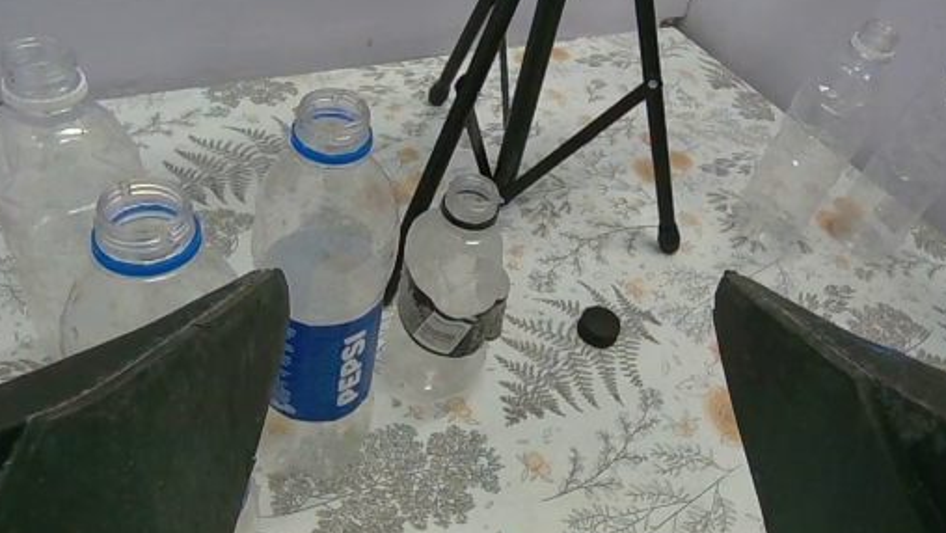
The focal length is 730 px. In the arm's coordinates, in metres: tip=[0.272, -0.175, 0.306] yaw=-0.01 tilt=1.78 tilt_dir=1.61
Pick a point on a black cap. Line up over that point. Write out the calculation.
Black cap: at (600, 327)
Where the gripper would land: below the picture
Gap right in the picture: about 0.126 m
Gap up in the picture: about 0.249 m
Picture right, in the arm's axes = (cos(yaw), sin(yaw)) = (cos(-0.01), sin(-0.01)) = (1.000, -0.010)
Picture up, in the arm's axes = (-sin(yaw), cos(yaw)) = (0.010, 1.000)
Move = gap right * picture right + gap up * picture up = 0.126 * (1.000, -0.010) + 0.249 * (0.010, 1.000) = (0.128, 0.248) m
New position = tip + move = (0.272, -0.175) + (0.128, 0.248) = (0.400, 0.073) m
Distance to move = sqrt(0.128^2 + 0.248^2) = 0.279 m
Already lined up (within 0.02 m)? 0.279 >= 0.02, so no
